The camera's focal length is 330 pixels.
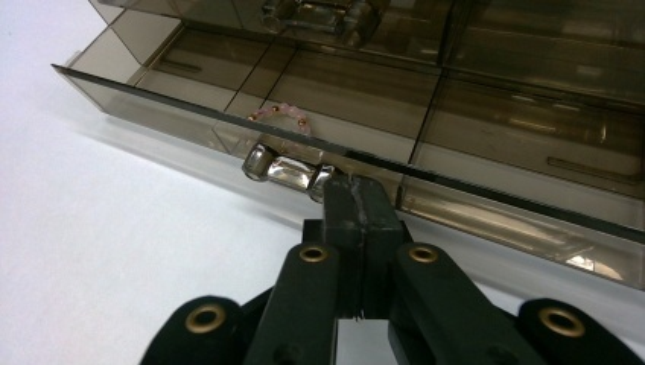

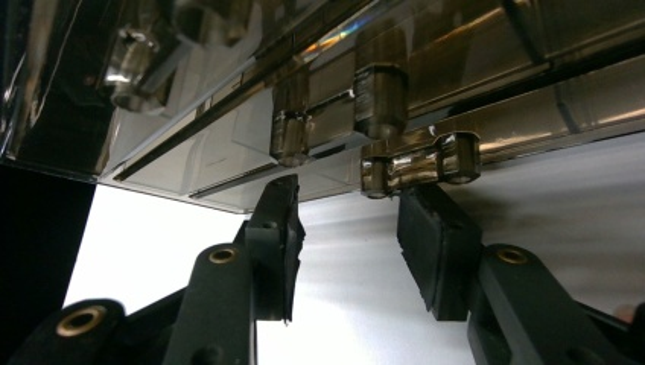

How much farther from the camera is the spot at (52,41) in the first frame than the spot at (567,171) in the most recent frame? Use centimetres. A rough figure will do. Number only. 12
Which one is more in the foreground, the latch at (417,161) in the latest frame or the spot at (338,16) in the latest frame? spot at (338,16) in the latest frame
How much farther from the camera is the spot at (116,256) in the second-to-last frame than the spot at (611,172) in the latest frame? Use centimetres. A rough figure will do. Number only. 5
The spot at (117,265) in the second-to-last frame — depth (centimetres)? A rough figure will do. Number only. 13
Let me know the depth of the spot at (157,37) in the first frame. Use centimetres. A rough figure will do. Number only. 17
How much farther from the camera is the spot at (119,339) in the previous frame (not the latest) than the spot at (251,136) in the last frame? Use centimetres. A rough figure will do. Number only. 2
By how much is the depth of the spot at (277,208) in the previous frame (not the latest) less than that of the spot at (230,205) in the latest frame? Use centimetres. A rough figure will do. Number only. 4
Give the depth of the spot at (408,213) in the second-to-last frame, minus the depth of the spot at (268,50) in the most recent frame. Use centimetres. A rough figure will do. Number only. 5
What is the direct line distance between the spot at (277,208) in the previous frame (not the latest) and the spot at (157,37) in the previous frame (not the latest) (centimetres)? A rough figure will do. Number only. 12
